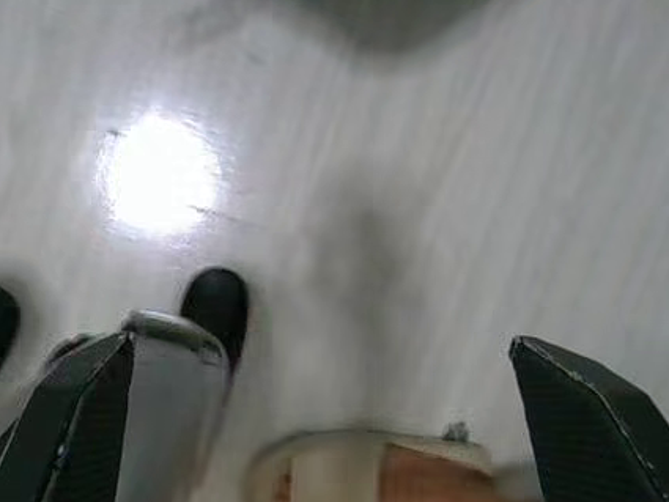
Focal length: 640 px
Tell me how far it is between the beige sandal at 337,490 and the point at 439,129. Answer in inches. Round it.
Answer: 15
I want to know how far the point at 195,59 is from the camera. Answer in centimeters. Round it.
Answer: 62
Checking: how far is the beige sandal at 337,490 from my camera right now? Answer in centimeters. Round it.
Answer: 63
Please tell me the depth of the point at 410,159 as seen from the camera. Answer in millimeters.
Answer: 665
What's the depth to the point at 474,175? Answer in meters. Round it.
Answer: 0.67
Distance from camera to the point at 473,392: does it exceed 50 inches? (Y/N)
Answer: N
